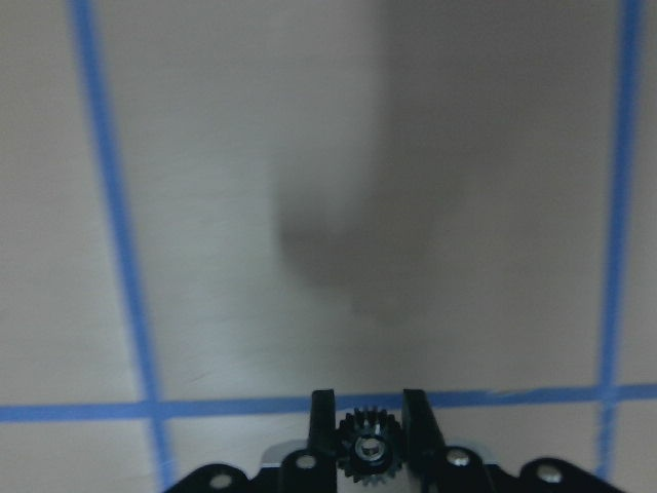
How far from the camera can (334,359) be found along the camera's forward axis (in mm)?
248

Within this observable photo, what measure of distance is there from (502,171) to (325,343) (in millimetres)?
122

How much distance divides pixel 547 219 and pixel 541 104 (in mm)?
55

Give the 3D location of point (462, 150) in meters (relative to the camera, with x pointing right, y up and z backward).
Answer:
(0.062, 0.046, -0.223)

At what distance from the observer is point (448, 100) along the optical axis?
0.714ft

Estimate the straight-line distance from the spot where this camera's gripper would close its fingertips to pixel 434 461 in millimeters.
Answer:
51

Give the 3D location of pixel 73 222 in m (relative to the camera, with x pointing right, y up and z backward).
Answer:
(-0.122, 0.012, -0.226)

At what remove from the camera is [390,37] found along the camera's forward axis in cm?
21.0

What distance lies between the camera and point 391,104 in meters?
0.22

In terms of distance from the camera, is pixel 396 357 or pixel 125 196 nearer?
pixel 125 196

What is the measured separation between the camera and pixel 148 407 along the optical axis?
0.25m

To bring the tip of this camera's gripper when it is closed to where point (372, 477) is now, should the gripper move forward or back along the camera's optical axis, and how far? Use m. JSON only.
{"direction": "back", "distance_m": 0.054}

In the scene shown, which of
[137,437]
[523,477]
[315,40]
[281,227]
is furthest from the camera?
[137,437]

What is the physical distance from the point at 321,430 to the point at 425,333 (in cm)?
12.4

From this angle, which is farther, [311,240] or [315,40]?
[311,240]

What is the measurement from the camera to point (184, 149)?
219 mm

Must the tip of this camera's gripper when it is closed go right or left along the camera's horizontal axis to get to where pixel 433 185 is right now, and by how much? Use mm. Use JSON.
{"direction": "right", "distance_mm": 36}

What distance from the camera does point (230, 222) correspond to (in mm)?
228

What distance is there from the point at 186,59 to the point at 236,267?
0.10 meters

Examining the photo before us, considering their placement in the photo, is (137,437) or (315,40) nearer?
(315,40)

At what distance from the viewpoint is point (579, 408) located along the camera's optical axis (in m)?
0.26

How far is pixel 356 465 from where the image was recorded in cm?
11.1

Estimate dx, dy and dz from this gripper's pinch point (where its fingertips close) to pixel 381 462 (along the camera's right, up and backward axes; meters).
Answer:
(0.001, -0.001, 0.031)

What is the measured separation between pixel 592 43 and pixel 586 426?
0.649 feet

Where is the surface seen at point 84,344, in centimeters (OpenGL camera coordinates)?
(-12.5, -4.9, -24.1)

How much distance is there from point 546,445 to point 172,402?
20.5 centimetres

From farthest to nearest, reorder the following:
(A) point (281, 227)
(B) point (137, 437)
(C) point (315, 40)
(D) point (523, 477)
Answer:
(B) point (137, 437) → (A) point (281, 227) → (C) point (315, 40) → (D) point (523, 477)
